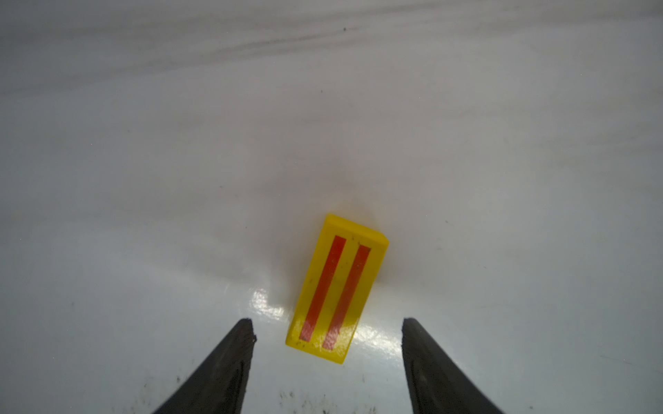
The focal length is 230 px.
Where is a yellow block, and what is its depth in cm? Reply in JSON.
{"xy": [351, 249], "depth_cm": 9.7}
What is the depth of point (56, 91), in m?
0.103
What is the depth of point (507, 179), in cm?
10.6
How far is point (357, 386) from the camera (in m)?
0.122
